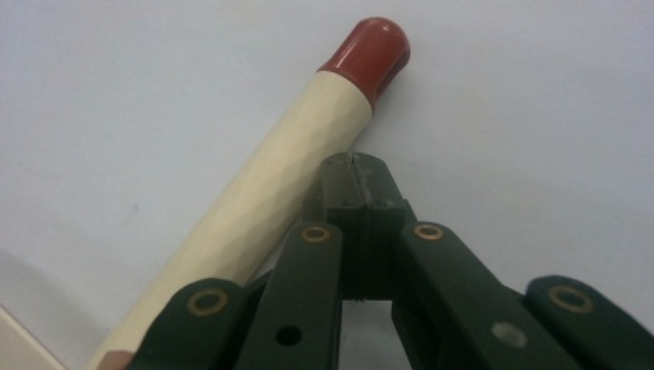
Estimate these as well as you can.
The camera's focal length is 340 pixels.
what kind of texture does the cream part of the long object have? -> It has a faint faceted, diamond-like pattern.
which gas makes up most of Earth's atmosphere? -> Nitrogen makes up most of it, at about 78 percent.
Checking: how far is the red cap at [370, 50] from my camera right now? -> 4.4 inches
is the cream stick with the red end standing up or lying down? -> It's lying down on the white surface.
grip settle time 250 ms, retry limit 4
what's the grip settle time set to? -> The grip settle time is 250 ms.
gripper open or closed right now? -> Closed, tips together
the depth at point [364, 219]? -> 3.0 inches
